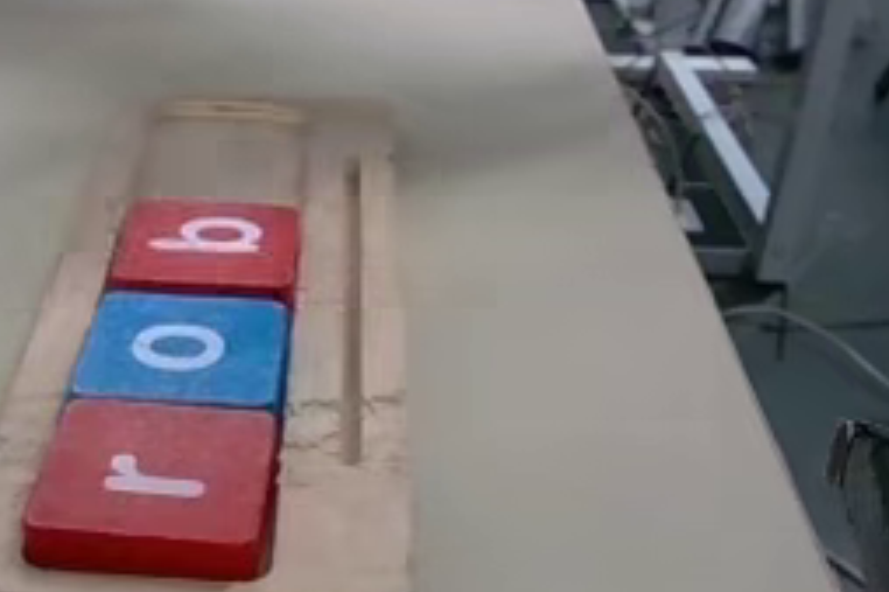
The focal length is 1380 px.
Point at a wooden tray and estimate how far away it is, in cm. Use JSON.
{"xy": [337, 590], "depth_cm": 17.9}
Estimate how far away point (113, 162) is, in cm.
29.4
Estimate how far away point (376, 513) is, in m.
0.193
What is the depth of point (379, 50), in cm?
37.2
